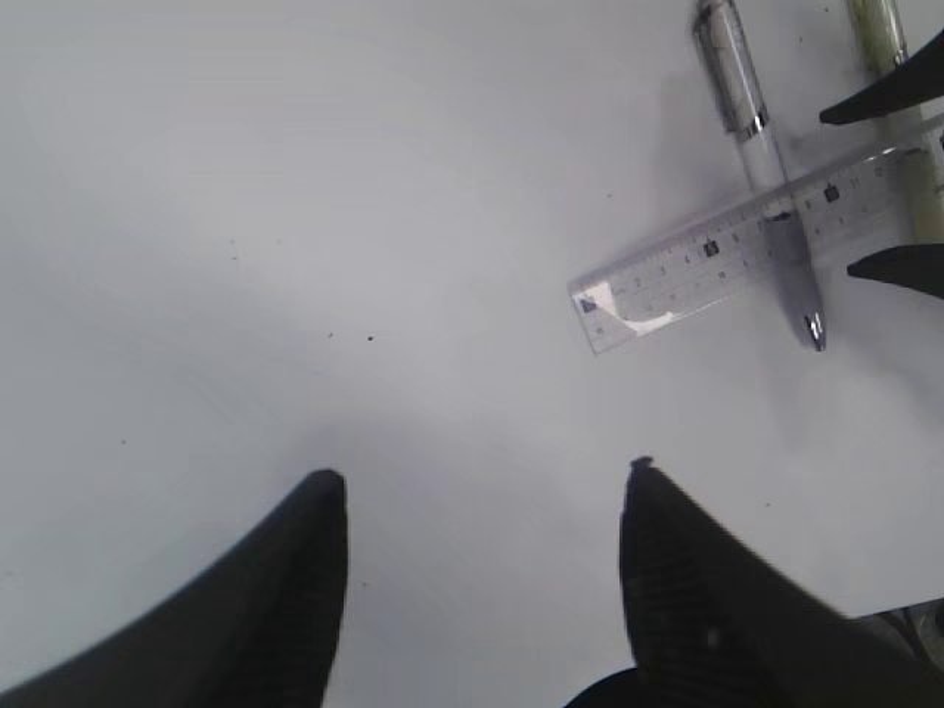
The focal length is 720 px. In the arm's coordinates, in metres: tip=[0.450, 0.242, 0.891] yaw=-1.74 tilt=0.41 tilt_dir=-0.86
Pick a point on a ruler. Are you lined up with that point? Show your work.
Ruler: at (738, 258)
Where the gripper would land: (383, 409)
Offset right in the image ~ 0.124 m
Offset up in the image ~ 0.051 m
Image right, in the arm's axes = (cos(yaw), sin(yaw)) = (cos(-1.74), sin(-1.74)) = (-0.168, -0.986)
Image up, in the arm's axes = (-sin(yaw), cos(yaw)) = (0.986, -0.168)
Move = offset right * image right + offset up * image up = 0.124 * (-0.168, -0.986) + 0.051 * (0.986, -0.168) = (0.029, -0.131) m
Goal = tip + move = (0.450, 0.242) + (0.029, -0.131) = (0.479, 0.111) m
Length of the move = sqrt(0.029**2 + (-0.131)**2) = 0.134 m
Lined up (within 0.02 m)? 0.134 >= 0.02, so no
